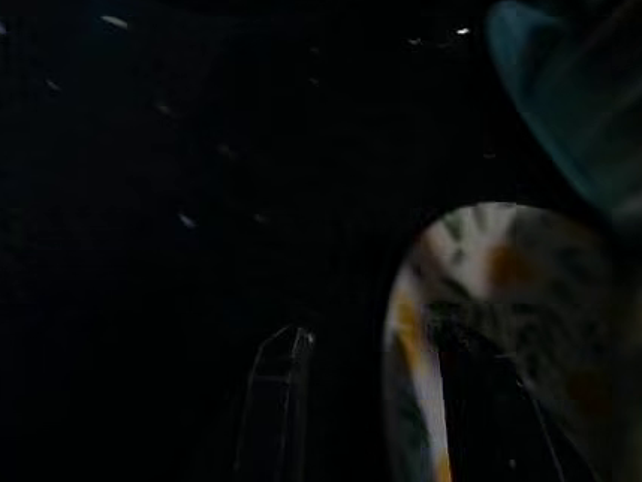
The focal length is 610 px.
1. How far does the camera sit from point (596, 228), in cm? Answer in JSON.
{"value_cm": 26.5}
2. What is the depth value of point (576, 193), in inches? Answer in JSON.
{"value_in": 10.6}
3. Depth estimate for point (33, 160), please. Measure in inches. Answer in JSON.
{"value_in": 5.0}
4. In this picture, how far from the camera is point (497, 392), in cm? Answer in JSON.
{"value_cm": 8.6}
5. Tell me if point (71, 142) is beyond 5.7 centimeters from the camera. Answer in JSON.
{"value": true}
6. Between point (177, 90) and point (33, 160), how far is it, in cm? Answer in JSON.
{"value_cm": 4.7}
